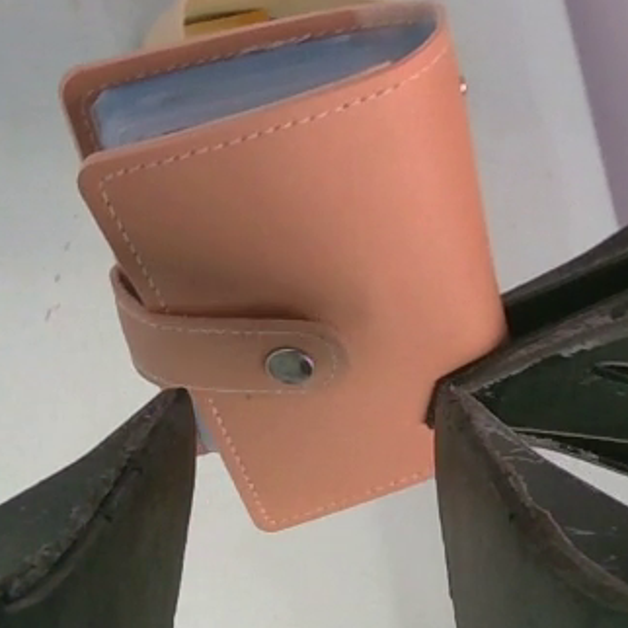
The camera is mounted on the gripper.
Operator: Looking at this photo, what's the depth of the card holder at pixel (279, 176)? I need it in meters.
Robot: It's 0.145 m away.
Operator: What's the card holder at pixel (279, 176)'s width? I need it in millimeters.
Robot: Around 73 mm across.
